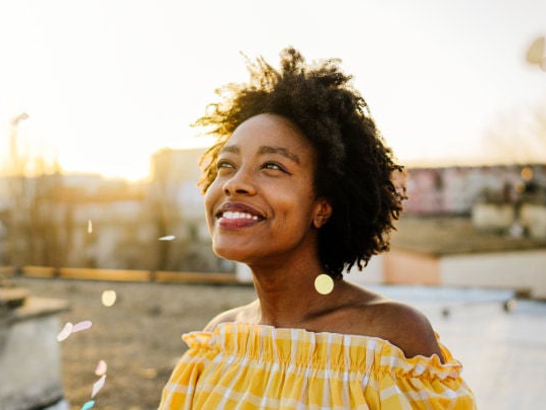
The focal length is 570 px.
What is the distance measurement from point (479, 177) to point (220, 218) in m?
35.5

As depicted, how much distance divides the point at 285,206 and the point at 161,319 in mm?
8520

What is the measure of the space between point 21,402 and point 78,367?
232cm

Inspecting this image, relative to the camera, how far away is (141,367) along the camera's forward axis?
6818 millimetres

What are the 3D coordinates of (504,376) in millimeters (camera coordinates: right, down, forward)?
(2128, 1577, 5086)

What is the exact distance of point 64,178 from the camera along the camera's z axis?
33.2 meters

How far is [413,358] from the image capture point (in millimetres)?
1447

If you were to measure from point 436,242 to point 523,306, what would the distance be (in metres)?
7.65

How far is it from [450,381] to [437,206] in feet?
114

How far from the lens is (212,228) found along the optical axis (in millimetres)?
1726

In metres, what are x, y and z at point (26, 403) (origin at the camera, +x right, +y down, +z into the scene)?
(-1.98, 1.60, 4.84)

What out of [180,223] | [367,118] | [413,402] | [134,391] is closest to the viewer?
[413,402]

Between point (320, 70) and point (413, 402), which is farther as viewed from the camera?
point (320, 70)

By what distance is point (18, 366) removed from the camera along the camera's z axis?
476 cm

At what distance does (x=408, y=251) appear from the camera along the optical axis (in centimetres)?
1395

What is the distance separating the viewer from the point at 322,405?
145 cm

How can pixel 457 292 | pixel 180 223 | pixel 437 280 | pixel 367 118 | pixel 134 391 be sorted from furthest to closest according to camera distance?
pixel 180 223, pixel 437 280, pixel 457 292, pixel 134 391, pixel 367 118

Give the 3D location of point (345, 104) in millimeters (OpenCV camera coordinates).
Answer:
(220, -304, 1721)

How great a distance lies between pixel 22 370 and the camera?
480 centimetres

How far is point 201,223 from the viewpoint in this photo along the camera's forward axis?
31208 mm

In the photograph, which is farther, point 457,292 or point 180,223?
point 180,223

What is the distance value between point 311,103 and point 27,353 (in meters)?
4.08
